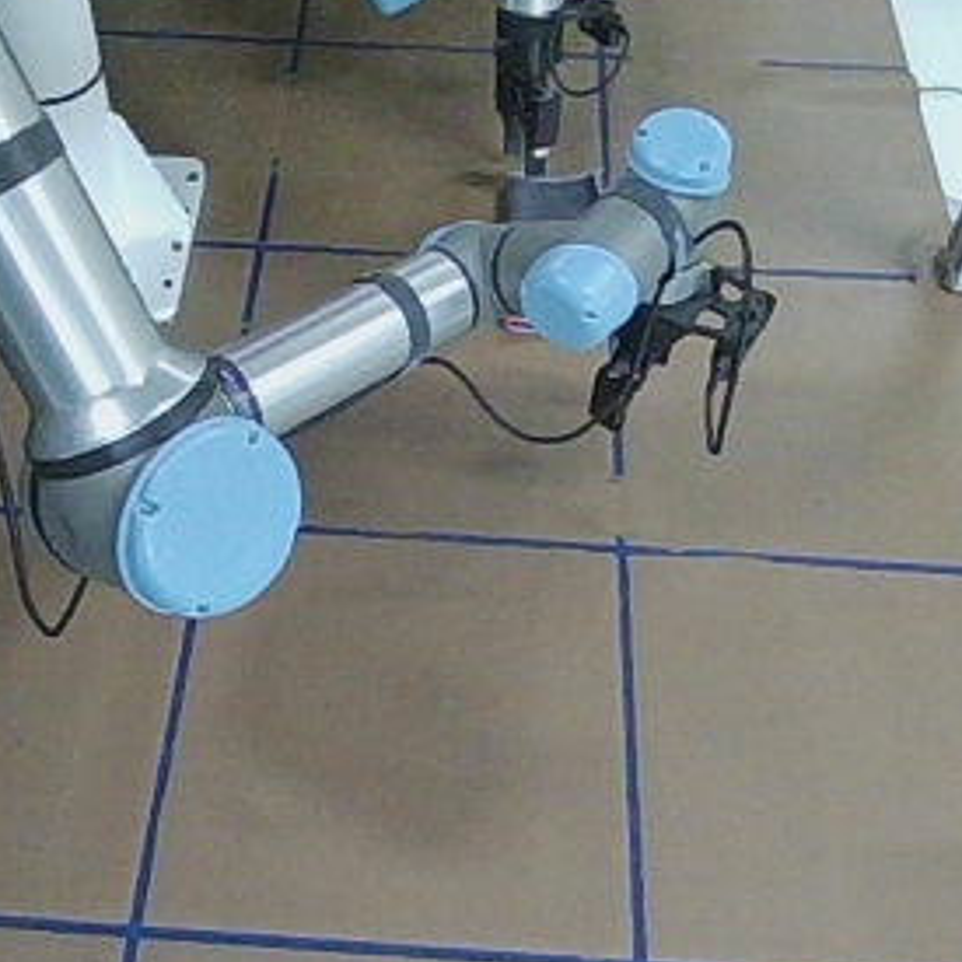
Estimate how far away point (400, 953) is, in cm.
101.1
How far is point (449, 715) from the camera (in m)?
1.131
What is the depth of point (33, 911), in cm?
103.2
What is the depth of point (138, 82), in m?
1.655
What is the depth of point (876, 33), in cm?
173.1
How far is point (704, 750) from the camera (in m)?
1.116
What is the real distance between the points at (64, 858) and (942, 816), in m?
0.728
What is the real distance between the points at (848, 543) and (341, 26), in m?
0.993
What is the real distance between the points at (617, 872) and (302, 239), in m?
0.814
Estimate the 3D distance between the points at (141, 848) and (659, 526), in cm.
57.4
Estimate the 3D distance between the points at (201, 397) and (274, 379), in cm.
20.7
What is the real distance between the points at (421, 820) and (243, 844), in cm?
14.9
